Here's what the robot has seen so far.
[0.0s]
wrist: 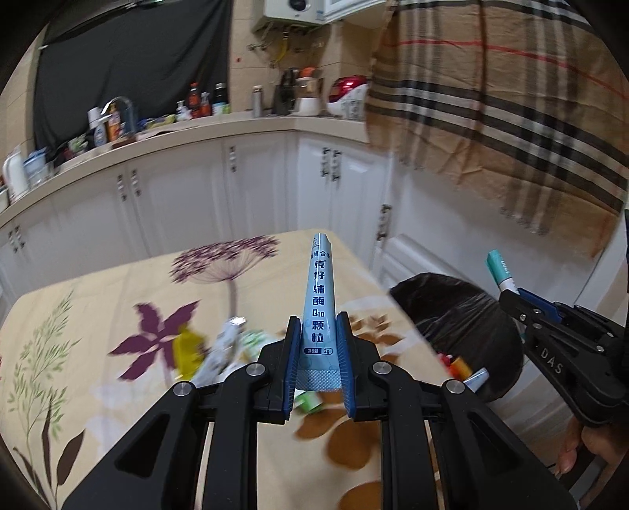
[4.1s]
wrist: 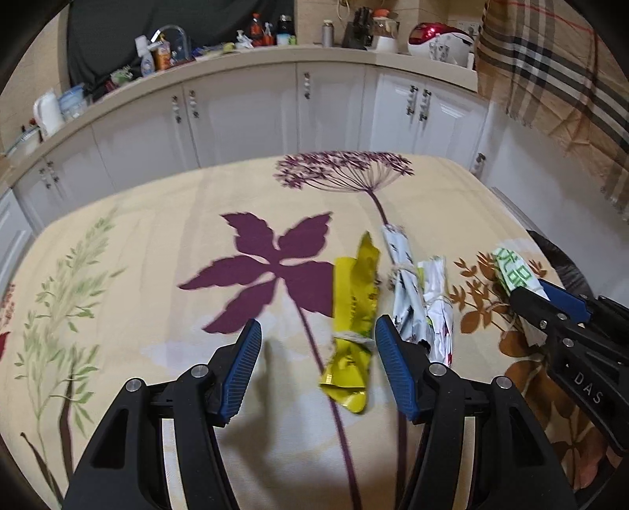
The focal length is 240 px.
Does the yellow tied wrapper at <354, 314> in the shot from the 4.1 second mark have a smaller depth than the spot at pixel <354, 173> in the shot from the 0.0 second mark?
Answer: yes
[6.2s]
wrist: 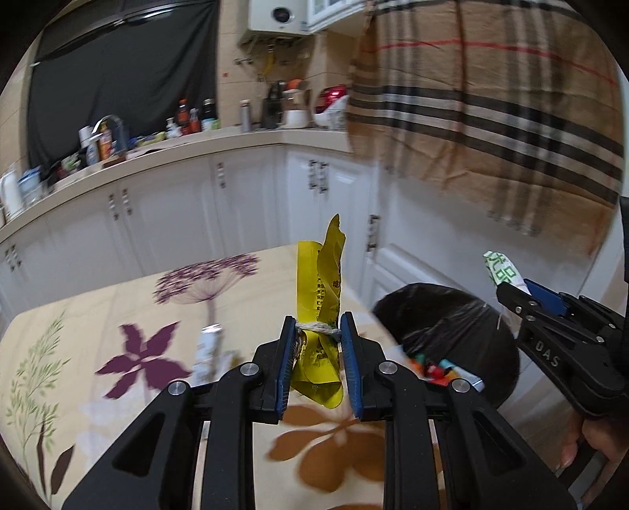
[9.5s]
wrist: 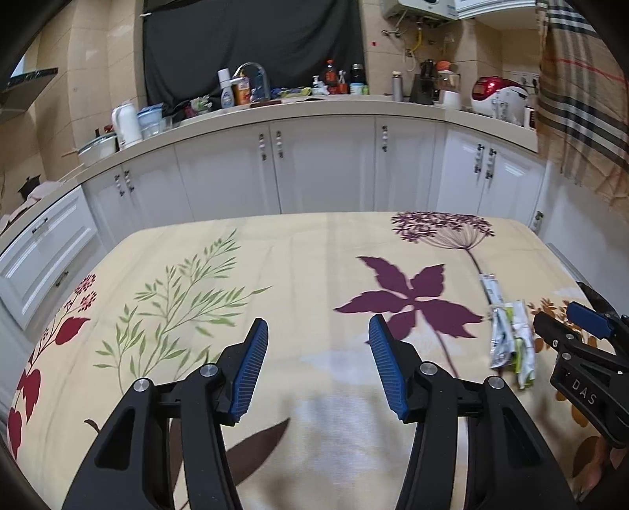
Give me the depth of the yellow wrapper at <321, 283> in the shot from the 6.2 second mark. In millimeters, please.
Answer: 114
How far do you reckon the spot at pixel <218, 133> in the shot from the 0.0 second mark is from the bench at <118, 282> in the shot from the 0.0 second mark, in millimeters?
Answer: 778
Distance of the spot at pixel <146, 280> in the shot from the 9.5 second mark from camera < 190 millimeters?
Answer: no
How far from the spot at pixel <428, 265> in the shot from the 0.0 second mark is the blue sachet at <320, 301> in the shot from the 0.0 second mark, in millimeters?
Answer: 555
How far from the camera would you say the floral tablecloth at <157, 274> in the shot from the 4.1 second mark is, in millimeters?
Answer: 158
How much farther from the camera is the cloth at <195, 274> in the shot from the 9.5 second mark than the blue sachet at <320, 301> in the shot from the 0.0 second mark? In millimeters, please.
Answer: 138
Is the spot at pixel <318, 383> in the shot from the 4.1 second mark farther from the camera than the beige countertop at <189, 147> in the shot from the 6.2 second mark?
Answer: no
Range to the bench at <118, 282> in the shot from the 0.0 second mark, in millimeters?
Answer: 278
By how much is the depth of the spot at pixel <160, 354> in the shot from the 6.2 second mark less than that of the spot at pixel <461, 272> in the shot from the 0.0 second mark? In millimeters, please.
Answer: 294
